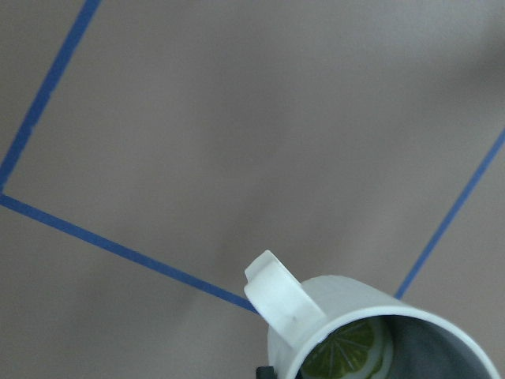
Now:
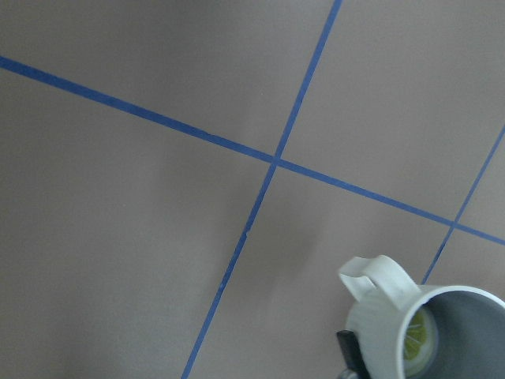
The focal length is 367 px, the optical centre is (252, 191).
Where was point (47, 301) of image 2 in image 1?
out of view
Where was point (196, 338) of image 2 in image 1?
out of view
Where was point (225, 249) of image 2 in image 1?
out of view
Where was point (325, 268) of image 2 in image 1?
out of view
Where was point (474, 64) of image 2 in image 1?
out of view
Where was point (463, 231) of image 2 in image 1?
out of view
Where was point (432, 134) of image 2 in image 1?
out of view
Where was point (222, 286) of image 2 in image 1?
out of view
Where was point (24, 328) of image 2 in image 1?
out of view
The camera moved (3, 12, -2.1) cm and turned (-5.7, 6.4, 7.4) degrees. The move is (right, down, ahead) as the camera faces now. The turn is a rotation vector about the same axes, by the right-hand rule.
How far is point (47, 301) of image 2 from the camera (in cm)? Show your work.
In image 1: out of view, so can't triangulate
Depth by eye ≈ 41.4 cm
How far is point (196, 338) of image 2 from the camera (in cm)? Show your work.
In image 1: out of view, so can't triangulate
Depth by eye ≈ 51.3 cm
